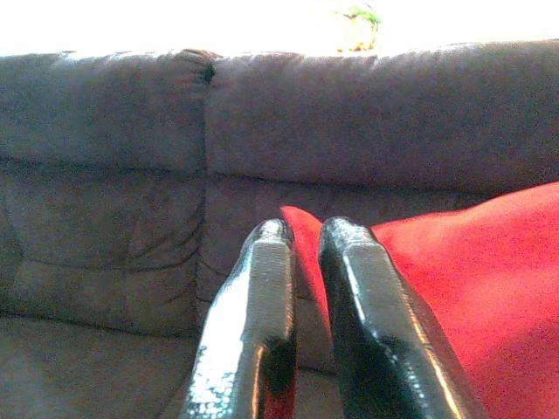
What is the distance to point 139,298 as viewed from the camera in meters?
0.642

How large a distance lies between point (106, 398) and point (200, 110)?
0.467 meters

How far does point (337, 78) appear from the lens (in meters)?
0.508

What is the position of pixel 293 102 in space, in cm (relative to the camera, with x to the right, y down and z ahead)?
(1.6, -15.7, 52.4)

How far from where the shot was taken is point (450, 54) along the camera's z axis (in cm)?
48.4

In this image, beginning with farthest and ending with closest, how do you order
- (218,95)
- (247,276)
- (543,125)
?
1. (218,95)
2. (543,125)
3. (247,276)

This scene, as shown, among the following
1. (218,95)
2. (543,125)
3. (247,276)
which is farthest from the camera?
(218,95)

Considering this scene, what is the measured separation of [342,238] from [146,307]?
0.647 metres

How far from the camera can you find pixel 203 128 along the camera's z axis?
583 mm

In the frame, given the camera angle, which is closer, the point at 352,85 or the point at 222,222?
the point at 352,85

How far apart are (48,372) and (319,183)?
0.526 meters

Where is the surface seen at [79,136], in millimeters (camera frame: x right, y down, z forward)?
(-357, -127, 618)

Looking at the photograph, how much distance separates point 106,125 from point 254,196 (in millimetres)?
283

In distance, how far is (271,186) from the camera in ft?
1.879

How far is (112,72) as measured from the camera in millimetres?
591

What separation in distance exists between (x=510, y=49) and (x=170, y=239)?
0.590 meters

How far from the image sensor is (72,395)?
1.730ft

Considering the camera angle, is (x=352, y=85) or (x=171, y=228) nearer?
(x=352, y=85)

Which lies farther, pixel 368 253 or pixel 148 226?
pixel 148 226

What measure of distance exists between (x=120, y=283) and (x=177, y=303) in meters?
0.111

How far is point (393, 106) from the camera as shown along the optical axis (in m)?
0.487

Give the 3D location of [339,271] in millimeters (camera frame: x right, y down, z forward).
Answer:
(11, 12, 69)

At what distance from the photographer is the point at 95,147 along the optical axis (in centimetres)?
62.0
